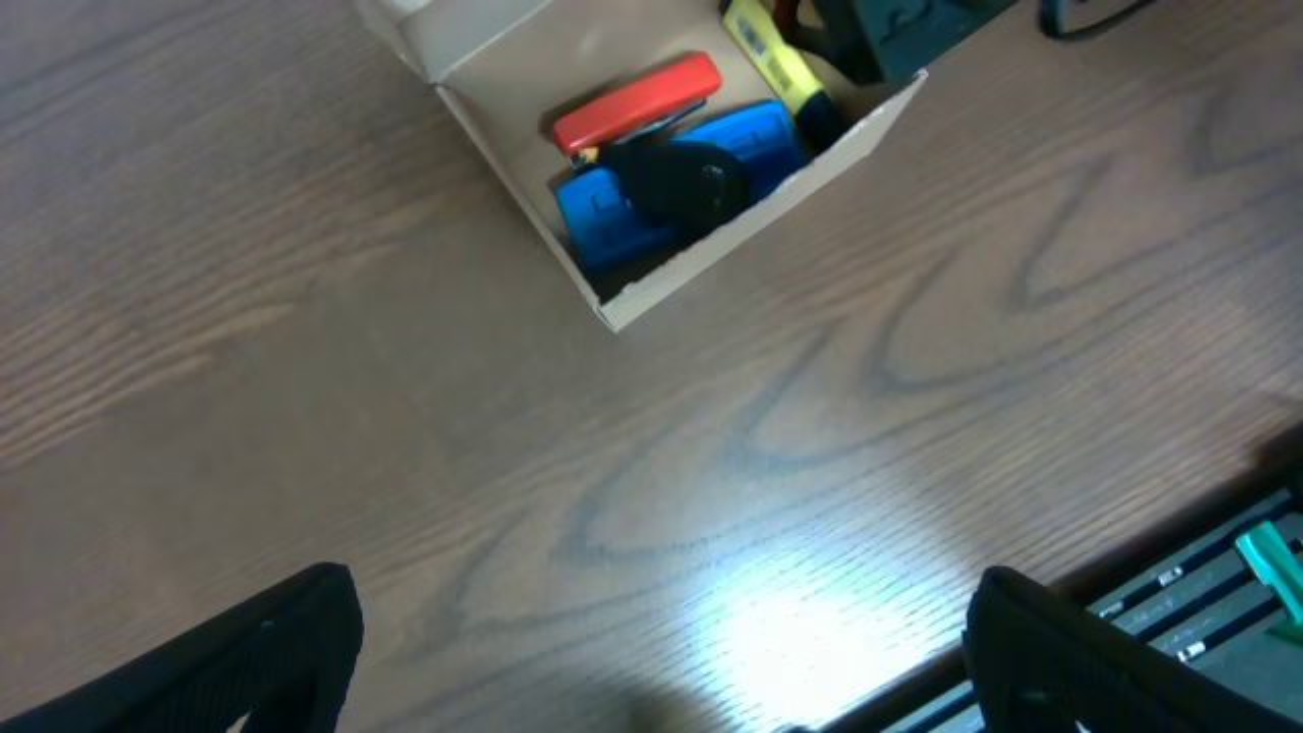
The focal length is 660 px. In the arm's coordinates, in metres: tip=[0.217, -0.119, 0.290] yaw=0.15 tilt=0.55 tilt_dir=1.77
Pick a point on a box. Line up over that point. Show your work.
Box: pixel (518, 58)
Spot straight below the gripper: (665, 470)
Gap right in the image: about -0.079 m
Gap up in the image: about 0.216 m
Image right, in the arm's axes = (cos(yaw), sin(yaw)) = (cos(0.15), sin(0.15)) = (0.989, 0.149)
Image up, in the arm's axes = (-sin(yaw), cos(yaw)) = (-0.149, 0.989)
Move = gap right * image right + gap up * image up = -0.079 * (0.989, 0.149) + 0.216 * (-0.149, 0.989) = (-0.110, 0.202) m
New position = tip + move = (0.217, -0.119) + (-0.110, 0.202) = (0.107, 0.083) m
Distance to move = sqrt((-0.110)^2 + 0.202^2) = 0.230 m
Lined up to begin with (within 0.02 m)? 0.230 >= 0.02, so no
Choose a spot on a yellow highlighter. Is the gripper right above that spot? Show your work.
Yellow highlighter: pixel (811, 100)
Spot straight below the gripper: (665, 470)
Gap right in the image: about 0.082 m
Gap up in the image: about 0.216 m
Image right, in the arm's axes = (cos(yaw), sin(yaw)) = (cos(0.15), sin(0.15)) = (0.989, 0.149)
Image up, in the arm's axes = (-sin(yaw), cos(yaw)) = (-0.149, 0.989)
Move = gap right * image right + gap up * image up = 0.082 * (0.989, 0.149) + 0.216 * (-0.149, 0.989) = (0.049, 0.226) m
New position = tip + move = (0.217, -0.119) + (0.049, 0.226) = (0.266, 0.107) m
Distance to move = sqrt(0.049^2 + 0.226^2) = 0.231 m
Lined up (within 0.02 m)? 0.231 >= 0.02, so no
